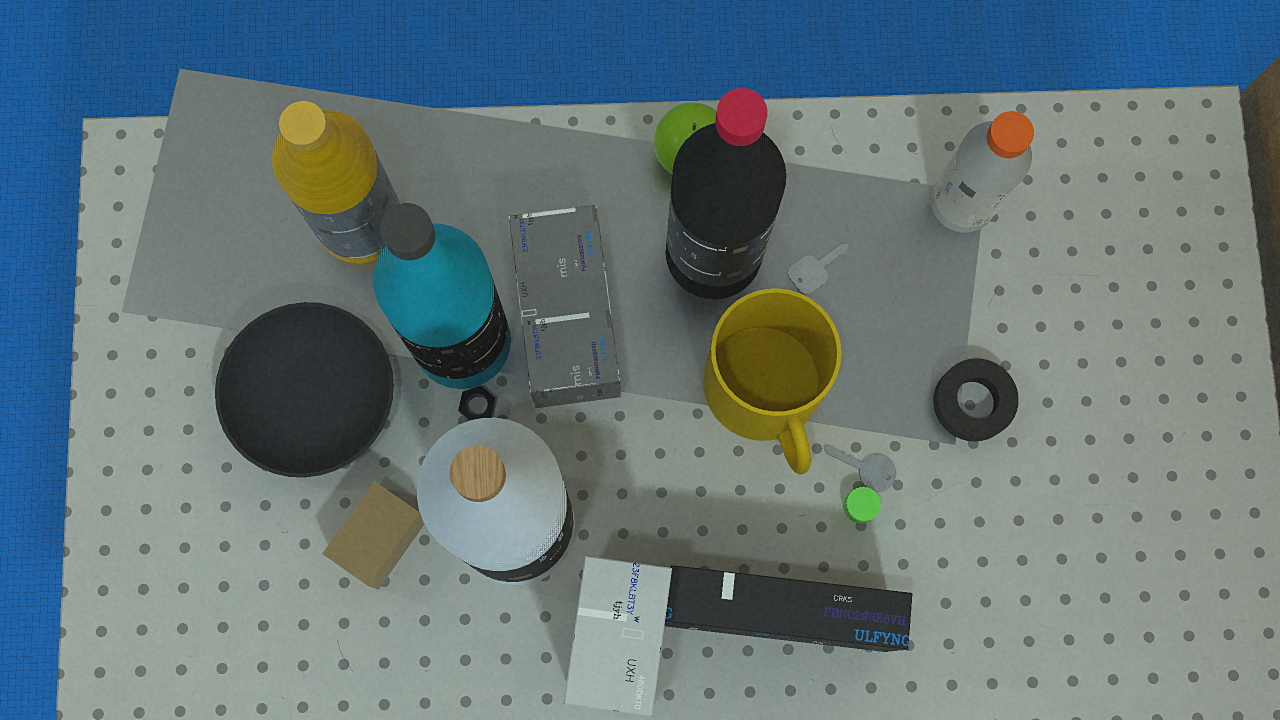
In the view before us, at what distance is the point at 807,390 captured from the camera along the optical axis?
1.159 meters

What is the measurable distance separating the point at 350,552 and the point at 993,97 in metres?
0.618

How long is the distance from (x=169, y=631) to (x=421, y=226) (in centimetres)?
43.6

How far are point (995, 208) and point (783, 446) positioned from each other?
0.241 metres

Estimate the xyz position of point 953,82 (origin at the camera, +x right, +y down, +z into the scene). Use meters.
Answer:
(0.429, -0.380, 2.065)

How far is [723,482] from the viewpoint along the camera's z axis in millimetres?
1149

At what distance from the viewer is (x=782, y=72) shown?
2.067m

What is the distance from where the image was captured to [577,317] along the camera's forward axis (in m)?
1.106

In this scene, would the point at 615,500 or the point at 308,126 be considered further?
the point at 615,500

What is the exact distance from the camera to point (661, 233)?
46.77 inches

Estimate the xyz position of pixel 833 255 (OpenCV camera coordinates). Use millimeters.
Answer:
(152, -82, 1183)

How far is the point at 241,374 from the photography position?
1146mm

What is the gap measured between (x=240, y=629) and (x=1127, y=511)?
2.212ft

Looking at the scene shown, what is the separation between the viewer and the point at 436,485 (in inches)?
34.80

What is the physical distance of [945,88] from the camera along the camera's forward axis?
2064 mm

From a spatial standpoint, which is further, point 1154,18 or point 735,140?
point 1154,18

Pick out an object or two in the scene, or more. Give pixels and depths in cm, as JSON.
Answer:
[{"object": "bottle", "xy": [333, 179], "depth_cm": 101.9}, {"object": "nut", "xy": [470, 396], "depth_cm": 115.0}]

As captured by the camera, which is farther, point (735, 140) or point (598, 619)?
point (598, 619)
